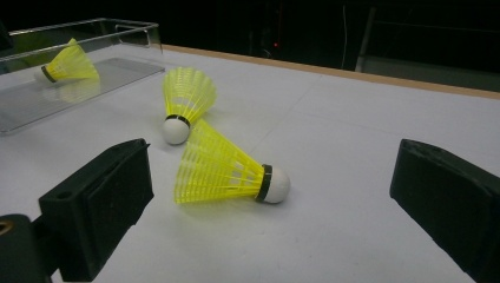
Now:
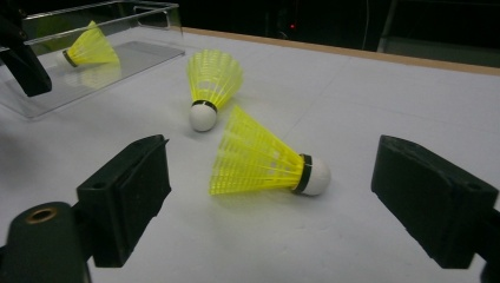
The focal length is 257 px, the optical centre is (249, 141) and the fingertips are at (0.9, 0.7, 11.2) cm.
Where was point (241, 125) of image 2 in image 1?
[205, 138]
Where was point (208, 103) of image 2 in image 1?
[180, 117]
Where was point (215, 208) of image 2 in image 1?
[181, 216]
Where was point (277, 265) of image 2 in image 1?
[236, 269]
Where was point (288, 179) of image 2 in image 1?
[249, 188]
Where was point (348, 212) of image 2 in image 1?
[306, 218]
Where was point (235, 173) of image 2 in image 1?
[198, 182]
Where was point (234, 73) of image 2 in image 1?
[206, 90]
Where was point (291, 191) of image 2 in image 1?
[254, 199]
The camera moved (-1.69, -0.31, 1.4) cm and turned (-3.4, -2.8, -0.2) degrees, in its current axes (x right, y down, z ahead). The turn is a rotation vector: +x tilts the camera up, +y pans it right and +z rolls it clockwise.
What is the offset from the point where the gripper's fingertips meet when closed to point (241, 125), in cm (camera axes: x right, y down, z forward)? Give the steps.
In image 1: (205, 138)
Lens distortion: small
Corrected for the turn = (205, 138) rotated by (3.4, 2.8, 0.2) degrees = (218, 123)
Shift in x = 218 − 241 = -23 px
Pixels from centre = 218 − 249 = -31 px
Depth = (focal length × move right − pixels from centre × move ahead) / shift = (257 × (-1.69) − (-31) × 1.4) / (-23) = (-434.33 − (-43.4)) / (-23) = -390.93 / (-23) = 17.0 cm
Right of the camera = (x − centre x) × depth / focal length = (241 − 249) × 17.0 / 257 = -0.5 cm
Down from the camera = (y − centre y) × depth / focal length = (125 − 141) × 17.0 / 257 = -1.1 cm
Offset = (right, down, depth) − fingertips = (-0.5, -1.1, 17.0) − (0.9, 0.7, 11.2) = (-1.4, -1.8, 5.8) cm
Between the fingers? no
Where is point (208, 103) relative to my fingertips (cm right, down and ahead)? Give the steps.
In image 1: (180, 117)
Lens distortion: small
Corrected for the turn = (180, 117) rotated by (3.4, 2.8, 0.2) degrees = (193, 102)
Shift in x = 193 − 208 = -15 px
Pixels from centre = 193 − 249 = -56 px
Depth = (focal length × move right − pixels from centre × move ahead) / shift = (257 × (-1.69) − (-56) × 1.4) / (-15) = (-434.33 − (-78.4)) / (-15) = -355.93 / (-15) = 23.7 cm
Right of the camera = (x − centre x) × depth / focal length = (208 − 249) × 23.7 / 257 = -3.8 cm
Down from the camera = (y − centre y) × depth / focal length = (103 − 141) × 23.7 / 257 = -3.5 cm
Offset = (right, down, depth) − fingertips = (-3.8, -3.5, 23.7) − (0.9, 0.7, 11.2) = (-4.7, -4.2, 12.5) cm
Between the fingers? no
